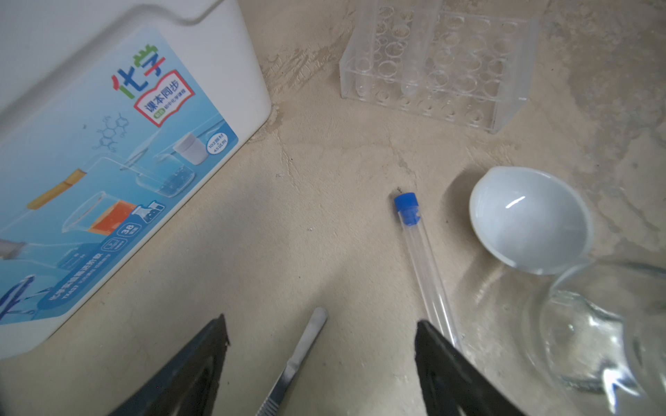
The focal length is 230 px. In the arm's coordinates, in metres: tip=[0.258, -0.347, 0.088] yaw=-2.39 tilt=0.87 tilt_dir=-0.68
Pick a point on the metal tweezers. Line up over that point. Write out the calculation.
Metal tweezers: at (295, 363)
Going straight down, the gripper lands at: (335, 322)
Offset right in the picture ≈ -0.027 m
Offset up in the picture ≈ -0.023 m
Picture right, in the arm's axes = (cos(yaw), sin(yaw)) = (cos(-2.39), sin(-2.39)) = (-0.731, -0.683)
Picture up, in the arm's axes = (-sin(yaw), cos(yaw)) = (0.683, -0.731)
Move = offset right × picture right + offset up × picture up = -0.027 × (-0.731, -0.683) + (-0.023) × (0.683, -0.731) = (0.004, 0.035) m
New position = tip + move = (0.258, -0.347) + (0.004, 0.035) = (0.262, -0.312) m
Length of the move = √(0.004² + 0.035²) = 0.035 m
Lined up to begin with (within 0.02 m)? 0.035 ≥ 0.02, so no
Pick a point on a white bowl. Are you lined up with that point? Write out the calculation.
White bowl: at (530, 219)
Going straight down, the gripper lands at: (335, 322)
Offset right in the picture ≈ 0.134 m
Offset up in the picture ≈ 0.058 m
Picture right, in the arm's axes = (cos(yaw), sin(yaw)) = (cos(-2.39), sin(-2.39)) = (-0.731, -0.683)
Picture up, in the arm's axes = (-sin(yaw), cos(yaw)) = (0.683, -0.731)
Move = offset right × picture right + offset up × picture up = 0.134 × (-0.731, -0.683) + 0.058 × (0.683, -0.731) = (-0.058, -0.134) m
New position = tip + move = (0.258, -0.347) + (-0.058, -0.134) = (0.200, -0.481) m
Length of the move = √((-0.058)² + (-0.134)²) = 0.146 m
Lined up (within 0.02 m)? 0.146 ≥ 0.02, so no
